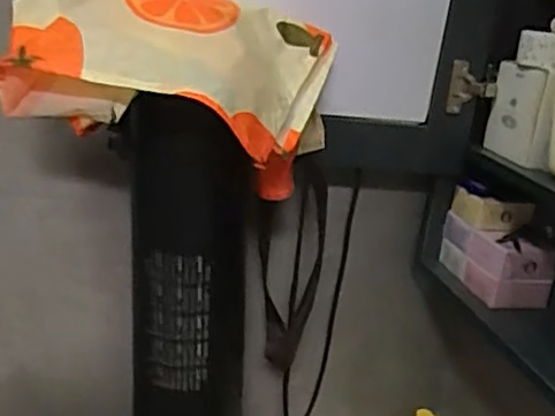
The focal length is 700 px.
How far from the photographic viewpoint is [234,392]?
818mm

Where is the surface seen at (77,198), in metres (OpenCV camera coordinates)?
(-0.257, -0.010, 0.917)

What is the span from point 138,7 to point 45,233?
0.380m

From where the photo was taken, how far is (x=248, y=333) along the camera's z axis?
941 millimetres

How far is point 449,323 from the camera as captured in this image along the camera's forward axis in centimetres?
103.8

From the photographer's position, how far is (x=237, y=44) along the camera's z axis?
677mm

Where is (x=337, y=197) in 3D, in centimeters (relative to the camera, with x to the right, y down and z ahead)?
(8.3, -1.3, 95.6)

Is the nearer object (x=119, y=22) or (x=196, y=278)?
(x=119, y=22)

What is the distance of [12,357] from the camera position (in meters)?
0.963

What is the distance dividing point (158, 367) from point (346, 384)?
0.419 meters

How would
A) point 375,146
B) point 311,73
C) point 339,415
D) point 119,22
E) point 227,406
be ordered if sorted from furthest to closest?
point 339,415
point 375,146
point 227,406
point 311,73
point 119,22

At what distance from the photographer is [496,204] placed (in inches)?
35.26

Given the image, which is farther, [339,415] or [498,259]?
[339,415]

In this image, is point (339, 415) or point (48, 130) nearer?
point (48, 130)

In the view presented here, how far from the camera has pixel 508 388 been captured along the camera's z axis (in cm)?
101.4

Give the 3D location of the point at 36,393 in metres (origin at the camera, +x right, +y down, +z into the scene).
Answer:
(-0.343, 0.264, 0.980)

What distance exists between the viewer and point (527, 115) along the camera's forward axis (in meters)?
0.824

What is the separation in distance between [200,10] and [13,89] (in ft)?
0.626

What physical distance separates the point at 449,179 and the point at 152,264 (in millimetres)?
408

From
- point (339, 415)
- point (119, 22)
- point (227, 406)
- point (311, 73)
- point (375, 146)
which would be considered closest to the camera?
point (119, 22)

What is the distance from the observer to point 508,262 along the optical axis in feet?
2.710

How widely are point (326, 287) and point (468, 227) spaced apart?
8.90 inches

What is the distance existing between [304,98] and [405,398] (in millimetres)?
594
